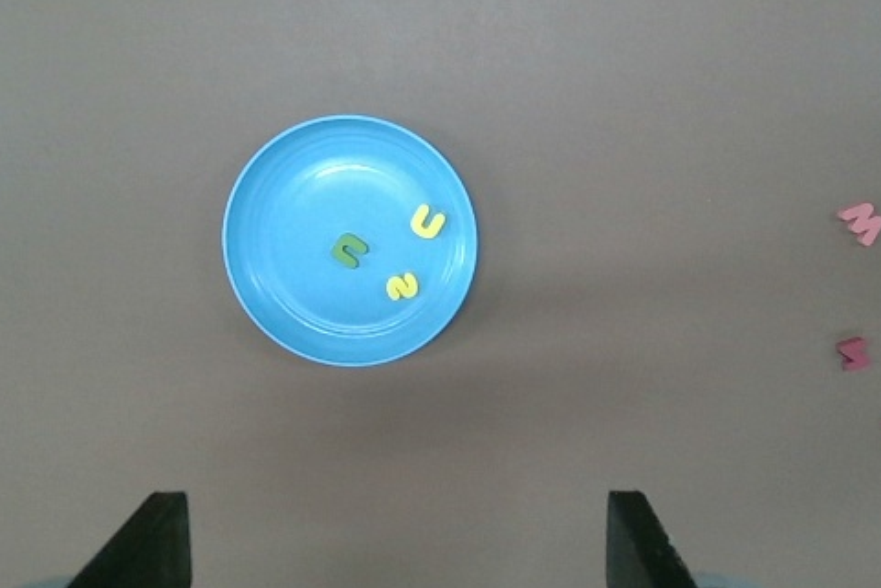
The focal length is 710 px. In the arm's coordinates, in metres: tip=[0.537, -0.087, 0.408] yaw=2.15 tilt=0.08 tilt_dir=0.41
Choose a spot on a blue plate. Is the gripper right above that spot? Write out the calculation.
Blue plate: pixel (352, 275)
Going straight down, the gripper lands at: (439, 230)
Error right in the image ≈ -0.070 m
Error up in the image ≈ -0.036 m
Image right, in the arm's axes = (cos(yaw), sin(yaw)) = (cos(2.15), sin(2.15)) = (-0.547, 0.837)
Image up, in the arm's axes = (-sin(yaw), cos(yaw)) = (-0.837, -0.547)
Move = error right · image right + error up · image up = -0.070 · (-0.547, 0.837) + (-0.036) · (-0.837, -0.547) = (0.068, -0.039) m
Goal = tip + move = (0.537, -0.087) + (0.068, -0.039) = (0.605, -0.126) m
Length of the move = √(0.068² + (-0.039)²) = 0.078 m
Lined up (within 0.02 m)? 0.078 ≥ 0.02, so no
